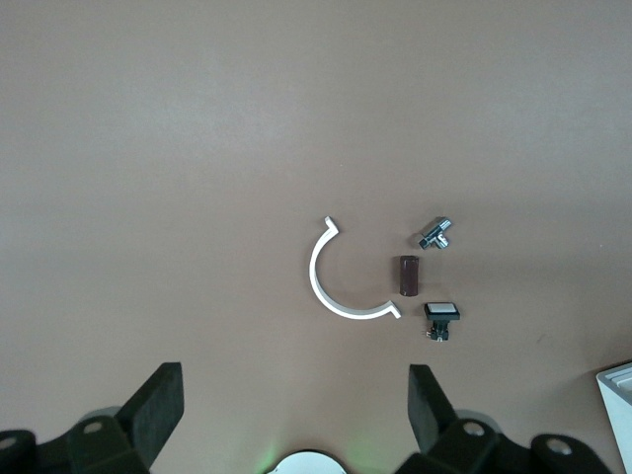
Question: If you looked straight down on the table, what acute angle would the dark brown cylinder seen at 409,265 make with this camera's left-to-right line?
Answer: 88°.

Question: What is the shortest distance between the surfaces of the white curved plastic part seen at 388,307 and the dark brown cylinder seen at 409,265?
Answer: 20 mm.

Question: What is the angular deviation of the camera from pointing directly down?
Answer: 13°.

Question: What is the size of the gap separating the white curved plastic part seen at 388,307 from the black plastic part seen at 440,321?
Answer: 39 mm.

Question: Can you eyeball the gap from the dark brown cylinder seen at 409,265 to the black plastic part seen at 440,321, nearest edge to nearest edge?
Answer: 29 mm.

